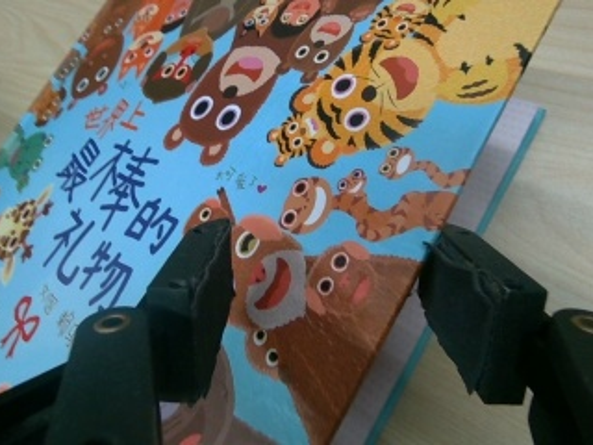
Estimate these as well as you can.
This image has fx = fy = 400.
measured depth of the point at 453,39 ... 0.10 m
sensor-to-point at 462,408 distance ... 0.14 m
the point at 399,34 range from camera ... 0.12 m
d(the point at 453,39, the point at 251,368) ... 0.10 m
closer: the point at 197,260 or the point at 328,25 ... the point at 197,260
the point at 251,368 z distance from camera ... 0.09 m
